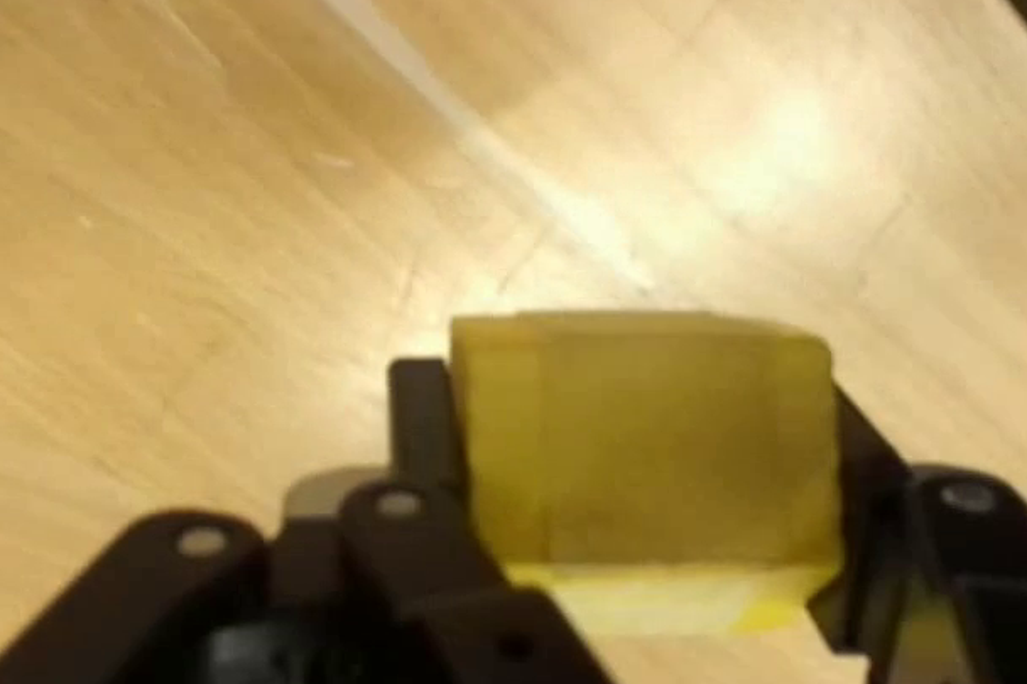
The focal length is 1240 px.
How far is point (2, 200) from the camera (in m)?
0.190
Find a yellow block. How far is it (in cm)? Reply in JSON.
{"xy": [644, 433], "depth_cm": 13.7}
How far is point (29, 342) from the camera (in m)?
0.205
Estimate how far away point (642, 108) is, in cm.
19.7
